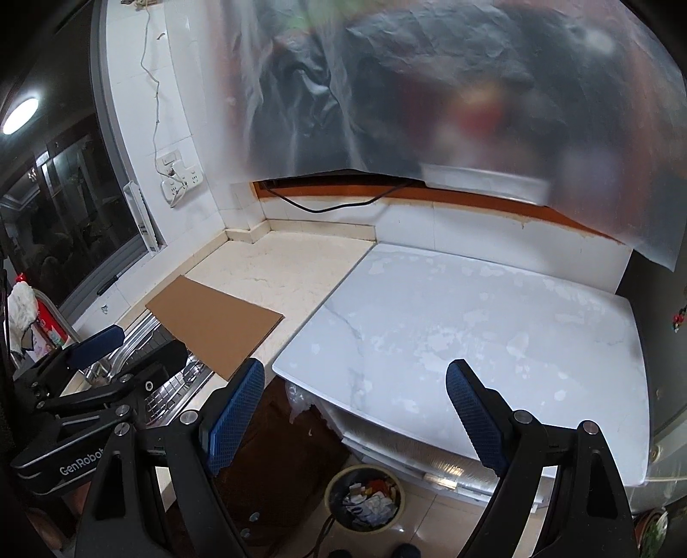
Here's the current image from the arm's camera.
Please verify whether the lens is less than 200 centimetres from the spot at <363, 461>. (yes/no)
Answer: Yes
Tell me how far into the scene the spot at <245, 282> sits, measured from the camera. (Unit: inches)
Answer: About 25.4 inches
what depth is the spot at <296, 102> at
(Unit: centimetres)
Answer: About 45.0 centimetres
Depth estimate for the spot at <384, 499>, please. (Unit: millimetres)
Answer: About 708 millimetres
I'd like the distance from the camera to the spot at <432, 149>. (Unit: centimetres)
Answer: About 40.6 centimetres
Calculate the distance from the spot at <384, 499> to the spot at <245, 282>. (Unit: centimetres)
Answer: About 82.5 centimetres
